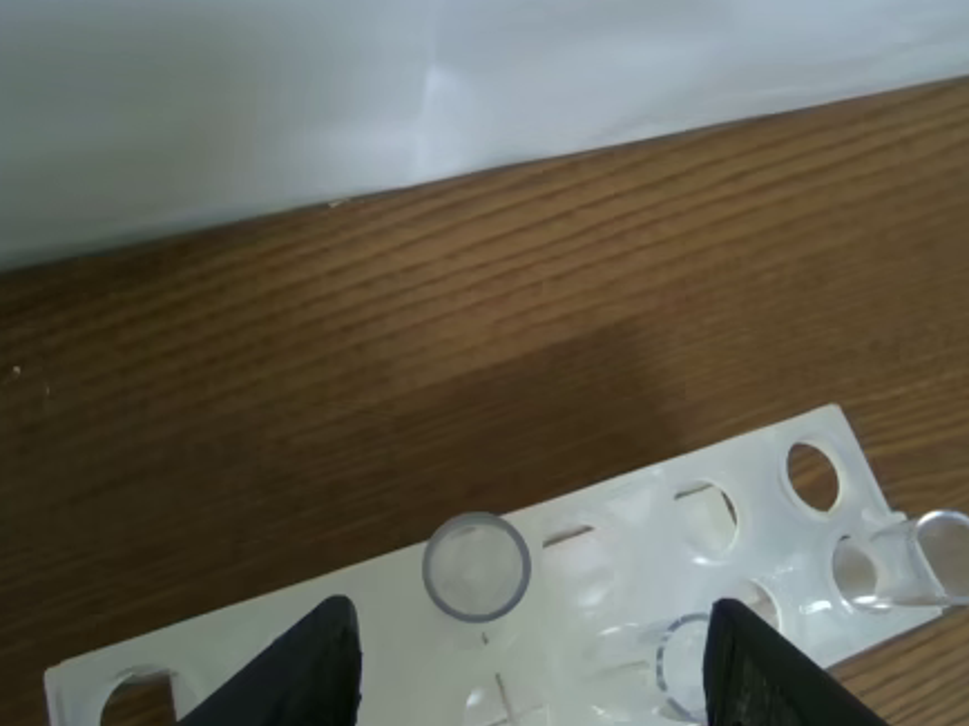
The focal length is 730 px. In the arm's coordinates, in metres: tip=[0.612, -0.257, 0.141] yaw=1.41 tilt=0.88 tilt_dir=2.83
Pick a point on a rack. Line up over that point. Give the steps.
Rack: at (391, 619)
Going straight down, the gripper lands at: (480, 654)
Offset right in the image ~ -0.018 m
Offset up in the image ~ 0.005 m
Image right, in the arm's axes = (cos(yaw), sin(yaw)) = (cos(1.41), sin(1.41)) = (0.160, 0.987)
Image up, in the arm's axes = (-sin(yaw), cos(yaw)) = (-0.987, 0.160)
Move = offset right * image right + offset up * image up = -0.018 * (0.160, 0.987) + 0.005 * (-0.987, 0.160) = (-0.008, -0.017) m
New position = tip + move = (0.612, -0.257) + (-0.008, -0.017) = (0.604, -0.274) m
Distance to move = sqrt((-0.008)**2 + (-0.017)**2) = 0.019 m
Lined up before moving (within 0.02 m)? 0.019 < 0.02, so yes
